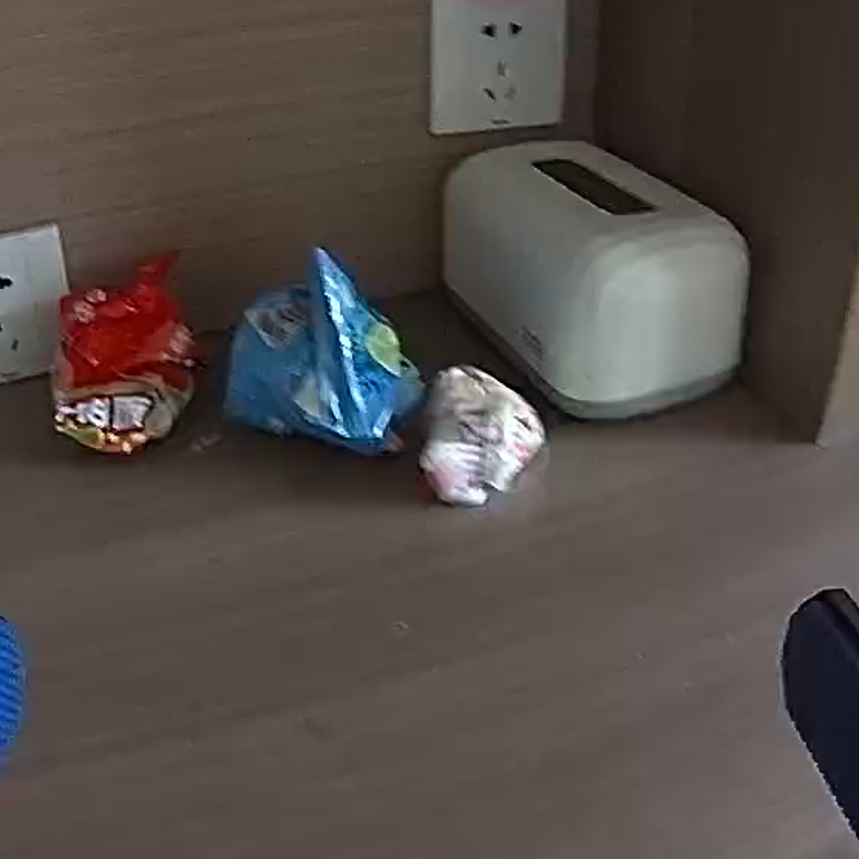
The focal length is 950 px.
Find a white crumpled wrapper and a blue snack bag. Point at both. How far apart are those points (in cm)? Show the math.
White crumpled wrapper: pixel (479, 436), depth ≈ 39.7 cm
Blue snack bag: pixel (322, 377), depth ≈ 40.7 cm
Gap across the image ≈ 7.1 cm
Depth gap = 40.7 - 39.7 = 1.0 cm
Straight-line distance = √(gap across the image² + depth gap²) = √(7.1² + 1.0²) = 7.2 cm
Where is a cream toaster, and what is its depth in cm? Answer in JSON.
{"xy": [600, 277], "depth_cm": 41.7}
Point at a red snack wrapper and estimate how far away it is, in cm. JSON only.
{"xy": [121, 377], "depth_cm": 43.8}
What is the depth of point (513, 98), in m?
0.53
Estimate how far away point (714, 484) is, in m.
0.41
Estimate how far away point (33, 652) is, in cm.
32.7
